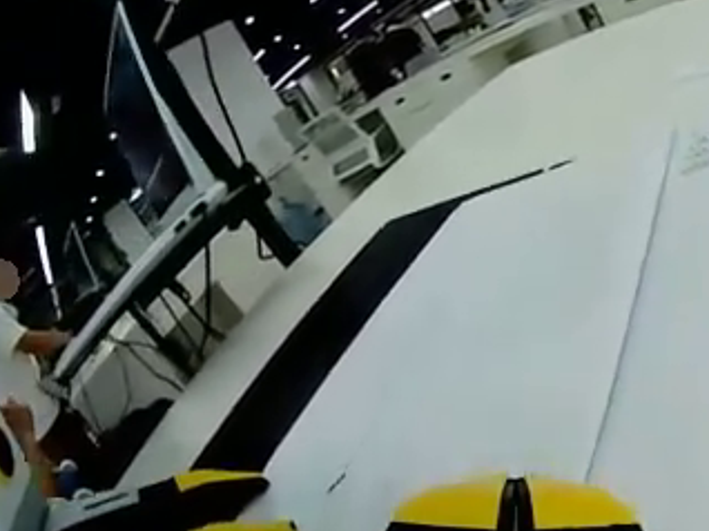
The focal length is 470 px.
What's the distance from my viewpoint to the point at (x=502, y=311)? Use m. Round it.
Roughly 0.20 metres.
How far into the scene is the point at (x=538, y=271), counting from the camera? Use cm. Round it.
About 20 centimetres from the camera.
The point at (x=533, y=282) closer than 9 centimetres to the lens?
no
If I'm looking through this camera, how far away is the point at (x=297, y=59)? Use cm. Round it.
About 576 centimetres from the camera.
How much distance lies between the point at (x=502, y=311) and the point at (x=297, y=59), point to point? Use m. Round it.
approx 6.23 metres
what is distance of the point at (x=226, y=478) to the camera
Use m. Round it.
Estimated at 0.22 metres.
